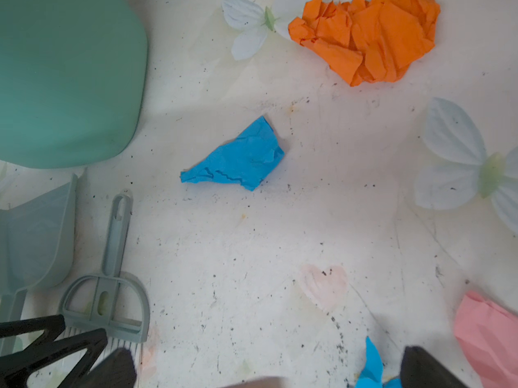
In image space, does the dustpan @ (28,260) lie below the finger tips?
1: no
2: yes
1
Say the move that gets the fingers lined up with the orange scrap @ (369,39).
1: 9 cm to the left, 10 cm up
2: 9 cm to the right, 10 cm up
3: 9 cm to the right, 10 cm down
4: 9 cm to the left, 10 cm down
2
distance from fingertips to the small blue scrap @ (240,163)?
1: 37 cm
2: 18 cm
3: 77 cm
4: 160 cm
2
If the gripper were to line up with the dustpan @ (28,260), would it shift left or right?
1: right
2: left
2
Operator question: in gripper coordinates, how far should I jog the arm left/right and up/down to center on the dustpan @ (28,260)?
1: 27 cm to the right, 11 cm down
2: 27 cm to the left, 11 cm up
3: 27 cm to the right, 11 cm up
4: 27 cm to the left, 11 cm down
4
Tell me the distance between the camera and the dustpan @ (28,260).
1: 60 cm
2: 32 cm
2
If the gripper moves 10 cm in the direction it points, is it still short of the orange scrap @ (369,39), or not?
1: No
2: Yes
2
